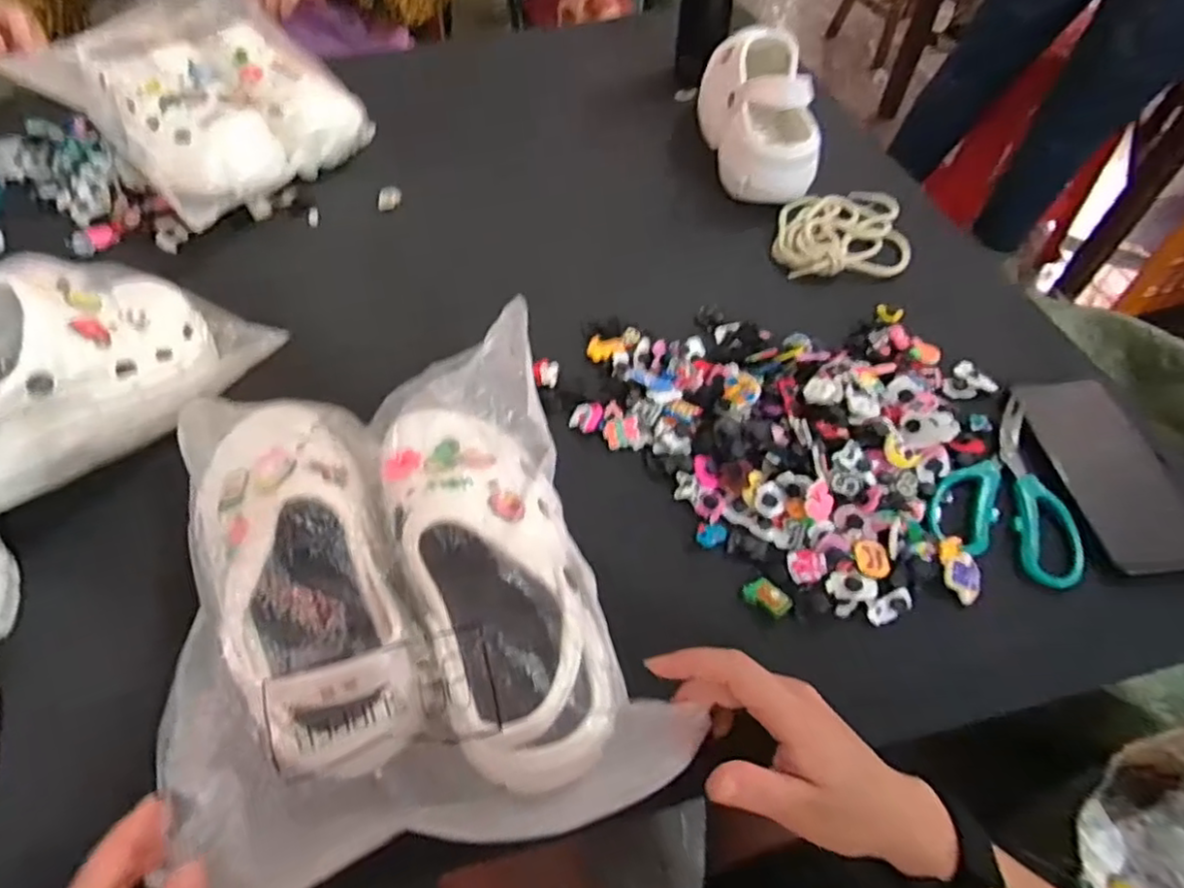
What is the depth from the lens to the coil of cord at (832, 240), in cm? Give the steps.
Opposite edges: (770, 245), (911, 245)
True size across the line of sight ≈ 14.1 cm
Size in pixels = 911 - 770 = 141 px
Focal length ≈ 650 px
Depth = focal length · true size / size in pixels = 650 · 14.1 / 141 = 65.0 cm
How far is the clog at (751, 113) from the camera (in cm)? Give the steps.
Opposite edges: (743, 27), (773, 204)
True size across the line of sight ≈ 19.1 cm
Size in pixels = √((773 - 743)² + (204 - 27)²) = 180 px
Depth = focal length · true size / size in pixels = 650 · 19.1 / 180 = 69.0 cm
